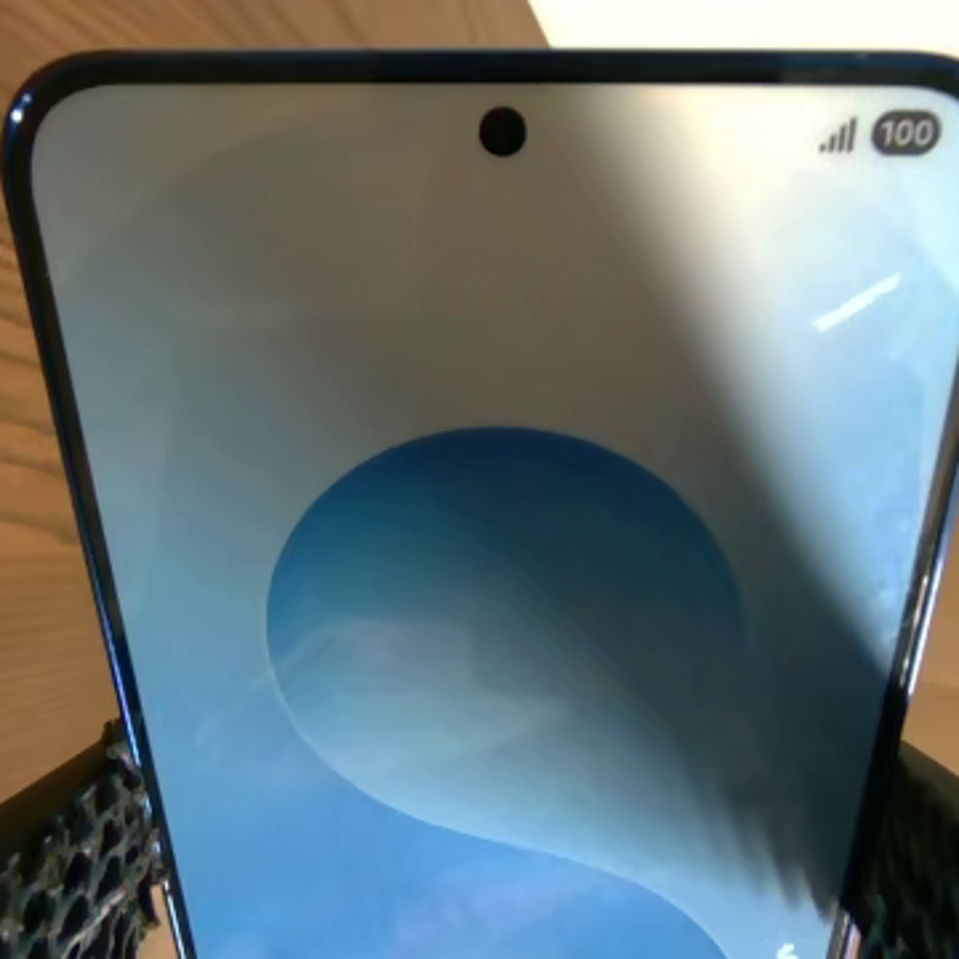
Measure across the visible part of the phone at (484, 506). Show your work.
Physical size ≈ 7.6 cm
Edge pixels: (75, 506), (949, 506)
Apparent size = 949 − 75 = 874 px
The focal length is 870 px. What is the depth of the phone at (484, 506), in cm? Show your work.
Depth = focal length × physical size ÷ apparent size = 870 × 7.6 ÷ 874 = 7.6 cm
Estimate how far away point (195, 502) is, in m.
0.076
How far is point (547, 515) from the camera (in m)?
0.075
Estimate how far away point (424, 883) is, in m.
0.091
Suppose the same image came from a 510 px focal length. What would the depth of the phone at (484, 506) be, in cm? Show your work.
Depth = focal length × physical size ÷ apparent size = 510 × 7.6 ÷ 874 = 4.4 cm
